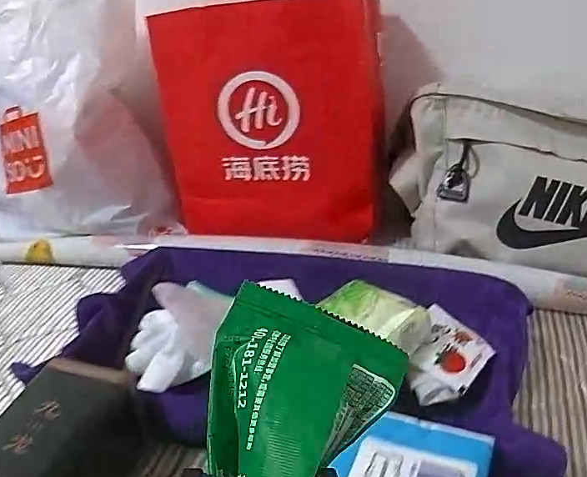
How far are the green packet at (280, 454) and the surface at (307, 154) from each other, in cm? Approximately 45.1 cm.
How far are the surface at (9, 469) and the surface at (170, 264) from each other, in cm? Approximately 29.0 cm.
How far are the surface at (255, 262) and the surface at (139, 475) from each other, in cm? Approximately 23.9 cm.
